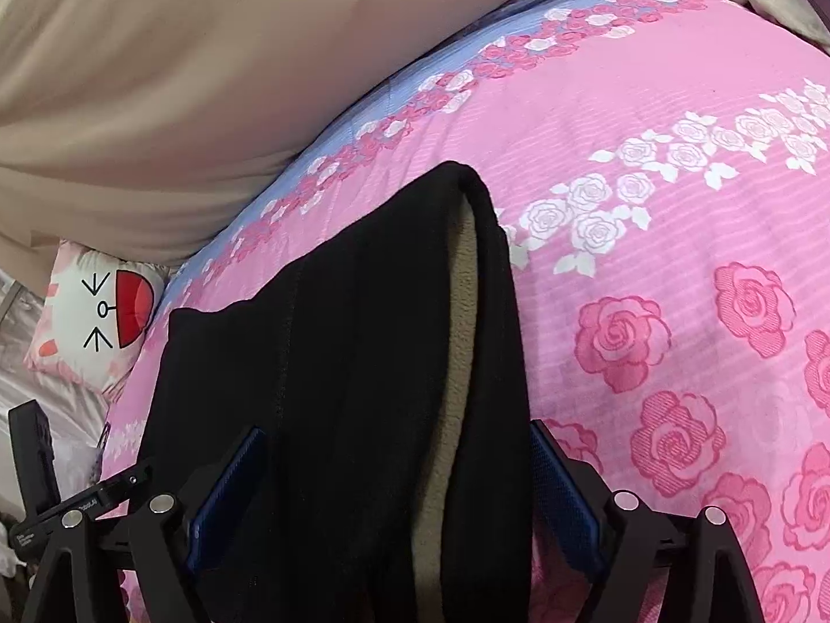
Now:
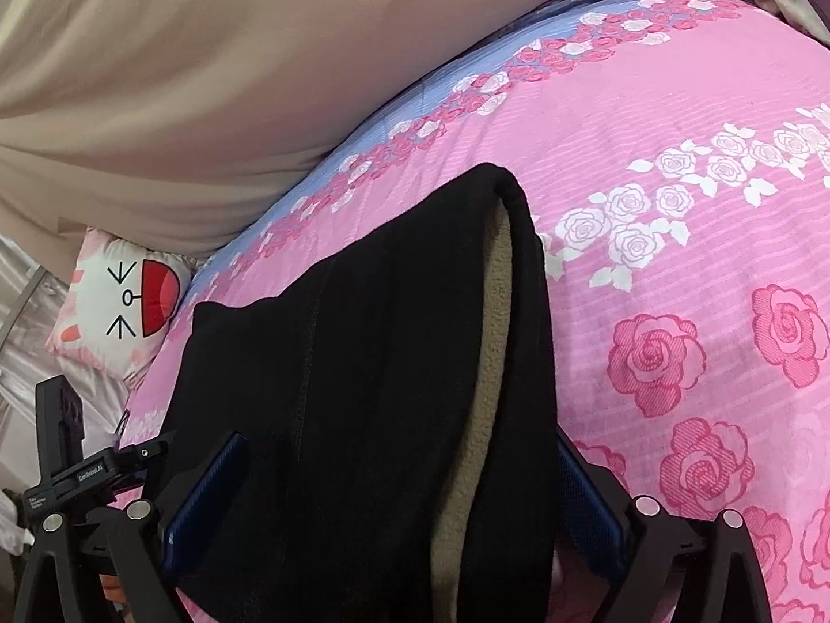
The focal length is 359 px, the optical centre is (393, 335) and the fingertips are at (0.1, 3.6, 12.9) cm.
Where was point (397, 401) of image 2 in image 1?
[370, 391]
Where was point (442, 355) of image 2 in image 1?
[410, 345]
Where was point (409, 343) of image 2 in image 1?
[379, 336]
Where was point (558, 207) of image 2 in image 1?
[522, 199]
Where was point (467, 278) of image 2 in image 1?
[434, 272]
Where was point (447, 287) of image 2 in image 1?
[412, 281]
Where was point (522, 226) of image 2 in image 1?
[485, 220]
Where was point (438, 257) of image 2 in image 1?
[403, 253]
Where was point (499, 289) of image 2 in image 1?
[466, 281]
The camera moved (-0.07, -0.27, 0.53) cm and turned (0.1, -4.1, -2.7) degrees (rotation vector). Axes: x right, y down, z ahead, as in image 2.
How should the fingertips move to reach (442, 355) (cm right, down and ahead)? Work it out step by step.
Match in image 1: (410, 345)
Lens distortion: small
With the camera's turn undone = (410, 345) rotated by (-0.1, 4.1, 2.7) degrees = (435, 347)
Shift in y = 347 − 355 = -8 px, too small to triangulate
Depth ≈ 10.9 cm
Right of the camera = (x − centre x) × depth / focal length = (442 − 393) × 10.9 / 359 = 1.5 cm
Down from the camera = (y − centre y) × depth / focal length = (355 − 335) × 10.9 / 359 = 0.6 cm
From the fingertips = (right, down, depth) − fingertips = (1.5, 0.6, 10.9) − (0.1, 3.6, 12.9) = (1.4, -3.0, -2.0) cm
Between the fingers? no
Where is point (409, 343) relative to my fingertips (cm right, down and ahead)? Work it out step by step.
Match in image 1: (379, 336)
Lens distortion: small
With the camera's turn undone = (379, 336) rotated by (-0.1, 4.1, 2.7) degrees = (405, 337)
Shift in y = 337 − 343 = -6 px, too small to triangulate
Depth ≈ 12.2 cm
Right of the camera = (x − centre x) × depth / focal length = (409 − 393) × 12.2 / 359 = 0.5 cm
Down from the camera = (y − centre y) × depth / focal length = (343 − 335) × 12.2 / 359 = 0.3 cm
From the fingertips = (right, down, depth) − fingertips = (0.5, 0.3, 12.2) − (0.1, 3.6, 12.9) = (0.4, -3.3, -0.7) cm
Between the fingers? no
